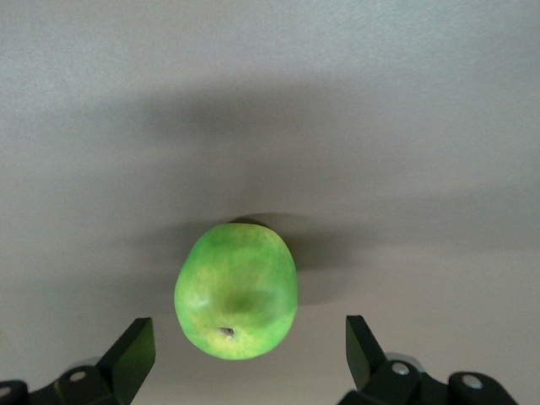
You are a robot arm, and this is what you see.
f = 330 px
**Question:** what is distance of pixel (90,293) to the camera
No need to be exact.
**Answer:** roughly 0.27m

**Question:** Where along the depth axis is pixel (173,172), counting from the camera? No need to be exact.
**Answer:** roughly 0.22m

**Question:** What's the camera depth reading for pixel (130,67)? No need to be exact.
**Answer:** roughly 0.20m

